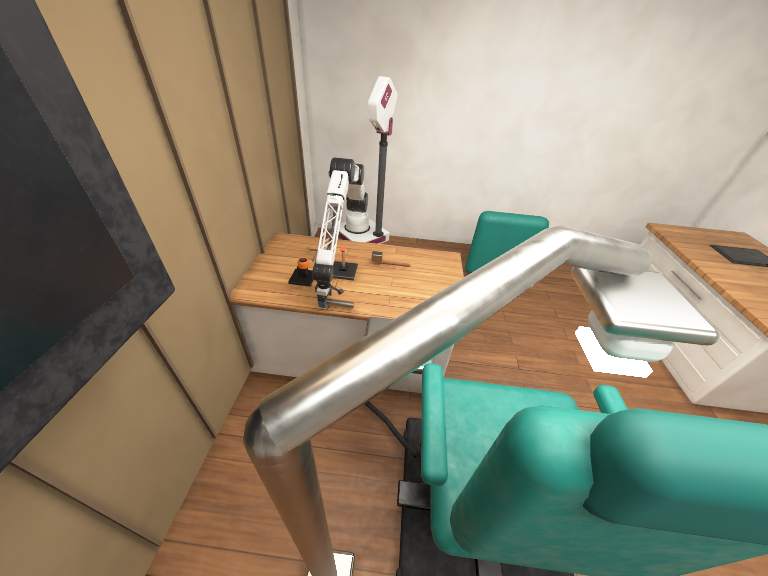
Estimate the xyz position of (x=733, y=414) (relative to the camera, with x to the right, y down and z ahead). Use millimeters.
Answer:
(2530, 916, 2246)

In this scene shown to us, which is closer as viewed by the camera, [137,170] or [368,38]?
[137,170]

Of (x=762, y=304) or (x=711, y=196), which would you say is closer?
(x=762, y=304)

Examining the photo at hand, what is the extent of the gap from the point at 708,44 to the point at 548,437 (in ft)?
12.133

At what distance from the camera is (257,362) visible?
7.122 ft

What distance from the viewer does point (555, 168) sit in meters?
3.173

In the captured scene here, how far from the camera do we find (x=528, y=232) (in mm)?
2919

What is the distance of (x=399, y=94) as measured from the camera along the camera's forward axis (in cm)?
290.3

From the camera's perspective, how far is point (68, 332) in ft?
2.135

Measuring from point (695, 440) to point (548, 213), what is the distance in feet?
11.419

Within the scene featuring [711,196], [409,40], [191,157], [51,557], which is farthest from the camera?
[711,196]

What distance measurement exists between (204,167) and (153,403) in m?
1.045

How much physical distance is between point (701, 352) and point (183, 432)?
336.6 cm

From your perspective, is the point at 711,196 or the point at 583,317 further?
the point at 711,196

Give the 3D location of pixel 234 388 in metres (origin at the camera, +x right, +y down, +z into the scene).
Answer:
(-0.939, 0.631, 1.948)

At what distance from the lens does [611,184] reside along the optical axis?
10.548ft

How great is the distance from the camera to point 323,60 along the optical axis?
9.175ft

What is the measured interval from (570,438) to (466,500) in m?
0.426

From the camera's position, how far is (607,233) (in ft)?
11.677

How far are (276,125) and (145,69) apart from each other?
3.718ft

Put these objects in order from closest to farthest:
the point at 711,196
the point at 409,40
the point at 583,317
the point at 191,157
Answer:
1. the point at 191,157
2. the point at 409,40
3. the point at 583,317
4. the point at 711,196

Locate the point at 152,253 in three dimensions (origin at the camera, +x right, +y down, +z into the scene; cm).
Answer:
(-64.6, -9.6, 86.6)

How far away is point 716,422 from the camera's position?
501 mm
